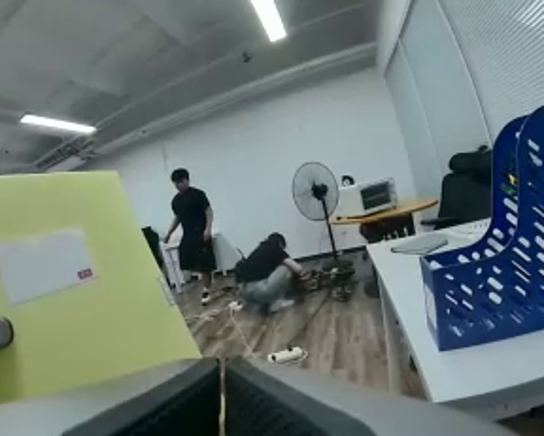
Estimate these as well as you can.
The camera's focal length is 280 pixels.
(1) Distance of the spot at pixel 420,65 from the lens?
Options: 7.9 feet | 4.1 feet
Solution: 7.9 feet
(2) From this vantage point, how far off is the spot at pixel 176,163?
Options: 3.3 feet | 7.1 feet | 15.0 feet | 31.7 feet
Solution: 15.0 feet
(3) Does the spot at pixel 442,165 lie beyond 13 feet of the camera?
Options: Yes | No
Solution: No
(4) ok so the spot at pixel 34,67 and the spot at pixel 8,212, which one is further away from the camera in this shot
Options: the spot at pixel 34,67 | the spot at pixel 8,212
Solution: the spot at pixel 34,67
